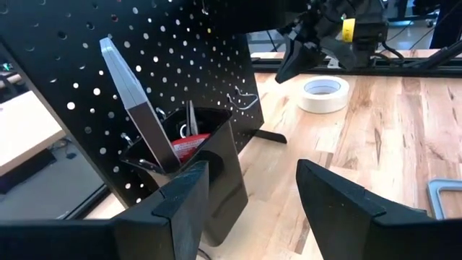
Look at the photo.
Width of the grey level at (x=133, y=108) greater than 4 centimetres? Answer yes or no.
no

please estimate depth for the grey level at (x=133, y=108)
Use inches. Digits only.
6.2

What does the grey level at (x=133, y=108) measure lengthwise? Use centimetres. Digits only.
11.1

